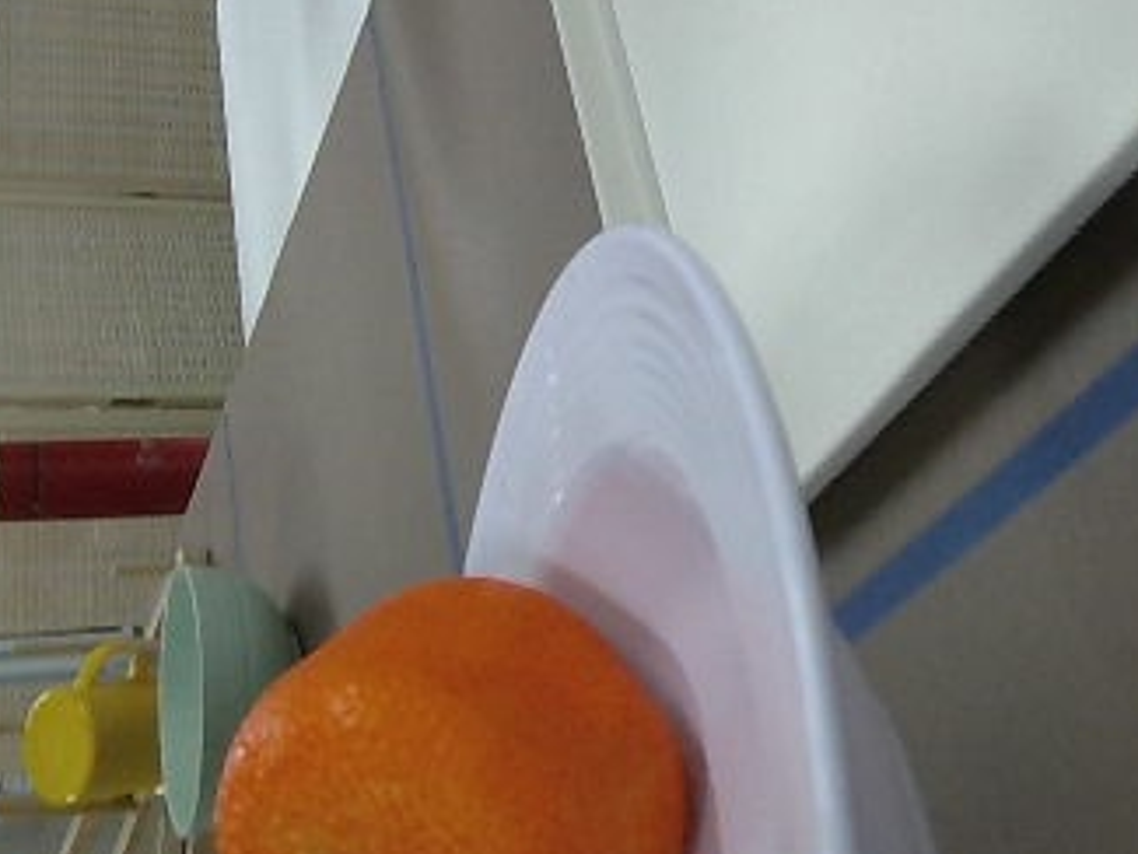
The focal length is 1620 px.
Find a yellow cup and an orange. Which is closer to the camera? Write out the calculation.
Yellow cup: at (96, 726), depth ≈ 94.5 cm
Orange: at (453, 803), depth ≈ 19.9 cm
Compare the depths: 19.9 < 94.5
Closer: orange
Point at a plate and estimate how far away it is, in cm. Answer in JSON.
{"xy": [639, 495], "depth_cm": 22.8}
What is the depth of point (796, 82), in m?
0.39
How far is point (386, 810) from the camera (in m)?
0.20
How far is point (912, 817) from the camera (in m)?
0.16
